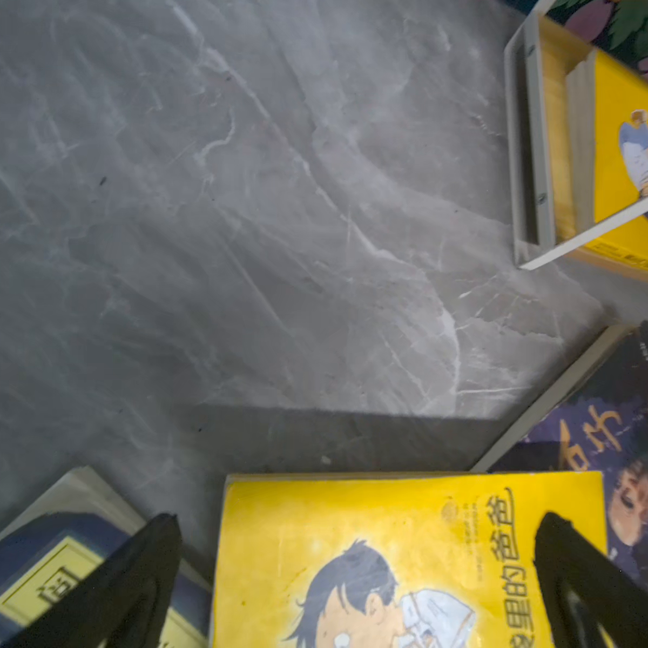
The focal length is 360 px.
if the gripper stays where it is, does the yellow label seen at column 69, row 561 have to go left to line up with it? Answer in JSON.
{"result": false}
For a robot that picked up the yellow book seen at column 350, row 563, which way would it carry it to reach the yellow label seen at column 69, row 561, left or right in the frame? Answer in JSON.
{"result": "left"}
